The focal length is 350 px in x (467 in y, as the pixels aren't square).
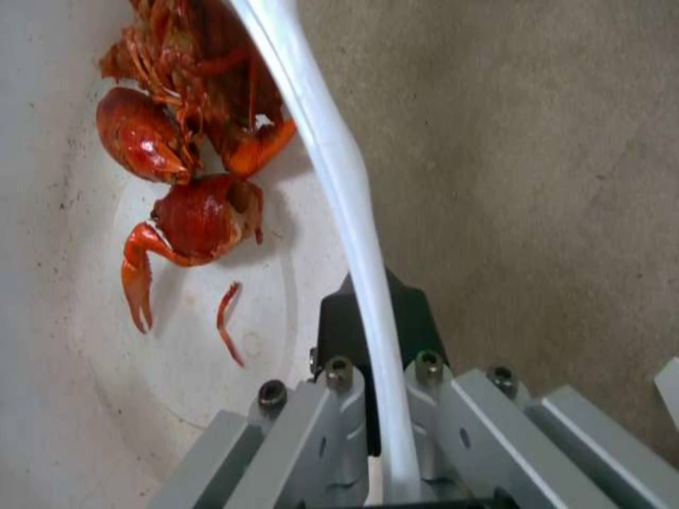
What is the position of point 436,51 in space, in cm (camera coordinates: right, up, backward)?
(18.7, 30.1, -67.0)

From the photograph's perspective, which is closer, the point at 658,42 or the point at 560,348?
the point at 658,42

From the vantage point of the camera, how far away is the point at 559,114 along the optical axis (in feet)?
2.00

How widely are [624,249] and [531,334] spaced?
200 millimetres

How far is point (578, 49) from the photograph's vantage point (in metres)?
0.58

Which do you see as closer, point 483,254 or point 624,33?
point 624,33

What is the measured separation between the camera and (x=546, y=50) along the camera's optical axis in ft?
1.96

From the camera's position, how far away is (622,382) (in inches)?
26.21

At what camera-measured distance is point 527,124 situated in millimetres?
633

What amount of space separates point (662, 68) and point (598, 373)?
1.386ft

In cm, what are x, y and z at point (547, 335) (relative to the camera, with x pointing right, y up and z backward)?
(42.2, -12.0, -70.4)

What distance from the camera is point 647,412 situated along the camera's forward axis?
24.90 inches

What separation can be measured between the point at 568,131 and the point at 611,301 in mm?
258

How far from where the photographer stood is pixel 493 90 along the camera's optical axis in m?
0.65

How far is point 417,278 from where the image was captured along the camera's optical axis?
0.79m

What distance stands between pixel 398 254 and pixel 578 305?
362mm

